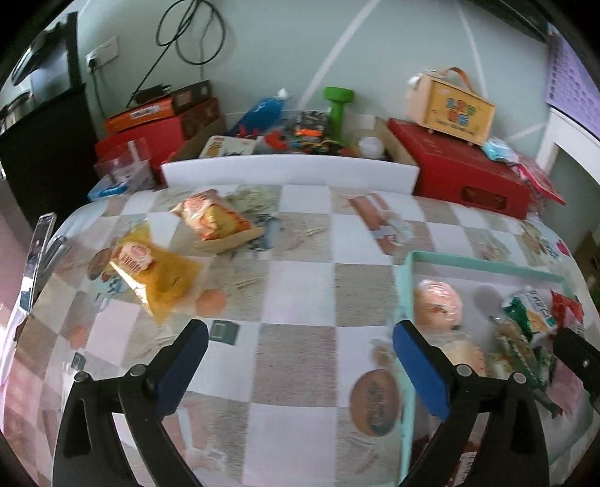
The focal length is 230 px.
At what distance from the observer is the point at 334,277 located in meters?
0.213

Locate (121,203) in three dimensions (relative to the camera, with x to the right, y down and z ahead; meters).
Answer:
(-0.288, -0.089, 0.286)

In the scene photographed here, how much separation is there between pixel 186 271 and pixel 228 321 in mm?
55

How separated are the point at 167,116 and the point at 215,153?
0.154 metres

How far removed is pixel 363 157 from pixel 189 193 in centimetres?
30.1

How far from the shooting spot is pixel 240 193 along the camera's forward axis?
0.939 ft

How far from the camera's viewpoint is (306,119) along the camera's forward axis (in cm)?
46.2

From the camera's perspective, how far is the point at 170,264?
6.91 inches

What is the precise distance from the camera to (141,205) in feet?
0.915

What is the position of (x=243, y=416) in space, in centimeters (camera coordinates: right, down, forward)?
(-3.9, 11.3, 13.3)

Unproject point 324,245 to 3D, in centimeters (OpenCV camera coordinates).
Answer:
(2.6, -1.3, 23.7)

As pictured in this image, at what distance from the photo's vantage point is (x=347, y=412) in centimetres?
13.5

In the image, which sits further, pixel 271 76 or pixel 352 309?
pixel 271 76

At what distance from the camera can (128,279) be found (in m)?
0.159

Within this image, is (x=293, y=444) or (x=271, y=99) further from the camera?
(x=271, y=99)

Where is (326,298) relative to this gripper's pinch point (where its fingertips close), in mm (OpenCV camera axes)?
(24, 0, 69)

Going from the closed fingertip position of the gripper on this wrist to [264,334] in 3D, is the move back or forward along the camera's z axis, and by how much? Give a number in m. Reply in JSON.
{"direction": "forward", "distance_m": 0.046}

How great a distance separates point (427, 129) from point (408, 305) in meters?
0.513

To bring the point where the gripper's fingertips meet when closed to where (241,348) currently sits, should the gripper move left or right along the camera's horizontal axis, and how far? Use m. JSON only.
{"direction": "left", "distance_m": 0.045}

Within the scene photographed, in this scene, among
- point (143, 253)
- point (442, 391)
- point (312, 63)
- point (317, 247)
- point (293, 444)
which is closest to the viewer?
point (442, 391)

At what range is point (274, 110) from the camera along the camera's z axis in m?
0.452

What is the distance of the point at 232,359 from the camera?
0.162 metres

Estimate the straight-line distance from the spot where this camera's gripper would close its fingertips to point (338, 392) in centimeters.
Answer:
7.1

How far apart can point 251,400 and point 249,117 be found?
54.5 cm

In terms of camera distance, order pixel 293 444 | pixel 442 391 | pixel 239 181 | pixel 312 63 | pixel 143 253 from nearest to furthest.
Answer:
pixel 442 391, pixel 293 444, pixel 143 253, pixel 239 181, pixel 312 63

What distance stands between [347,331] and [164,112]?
51.6 centimetres
